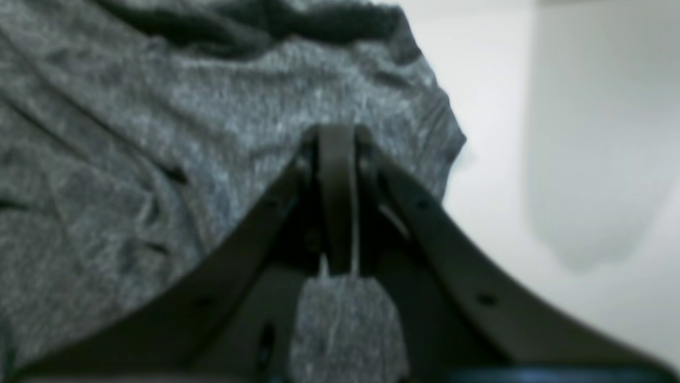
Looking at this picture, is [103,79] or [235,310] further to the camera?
[103,79]

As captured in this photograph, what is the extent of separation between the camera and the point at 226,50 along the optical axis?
0.19 m

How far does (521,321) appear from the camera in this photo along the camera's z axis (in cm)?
5.2

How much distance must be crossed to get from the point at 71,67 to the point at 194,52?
63 millimetres

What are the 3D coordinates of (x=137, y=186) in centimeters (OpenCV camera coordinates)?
(-9.9, -0.2, 17.8)

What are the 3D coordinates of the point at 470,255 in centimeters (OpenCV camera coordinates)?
(2.4, 1.2, 6.7)

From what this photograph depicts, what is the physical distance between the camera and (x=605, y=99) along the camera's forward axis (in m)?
0.20

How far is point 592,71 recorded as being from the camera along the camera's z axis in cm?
20.3

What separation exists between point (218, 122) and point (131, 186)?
52mm

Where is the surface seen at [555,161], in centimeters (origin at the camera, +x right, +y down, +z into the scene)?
(11.8, -1.7, 19.1)

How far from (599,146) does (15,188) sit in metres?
0.31

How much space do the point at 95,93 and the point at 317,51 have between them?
0.12m

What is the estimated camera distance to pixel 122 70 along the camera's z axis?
0.617 ft

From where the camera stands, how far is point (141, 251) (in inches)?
6.72

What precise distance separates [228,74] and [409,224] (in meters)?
0.15

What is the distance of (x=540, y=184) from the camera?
18.8 centimetres

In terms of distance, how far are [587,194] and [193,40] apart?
0.23m

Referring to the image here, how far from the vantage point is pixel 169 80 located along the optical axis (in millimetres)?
187

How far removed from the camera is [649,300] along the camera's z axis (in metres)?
0.18

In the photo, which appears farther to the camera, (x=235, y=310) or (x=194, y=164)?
(x=194, y=164)
